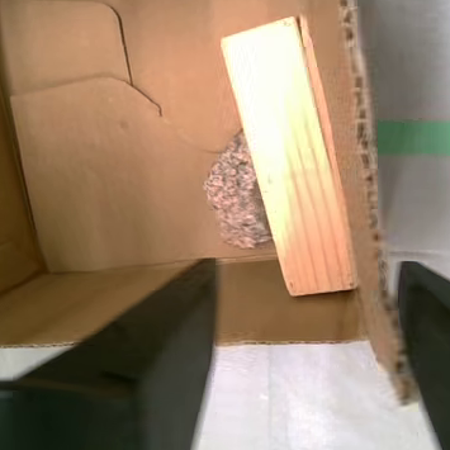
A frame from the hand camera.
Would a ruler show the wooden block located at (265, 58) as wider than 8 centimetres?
No.
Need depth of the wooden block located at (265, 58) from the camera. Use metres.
0.214
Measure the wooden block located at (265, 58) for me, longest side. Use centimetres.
12.2
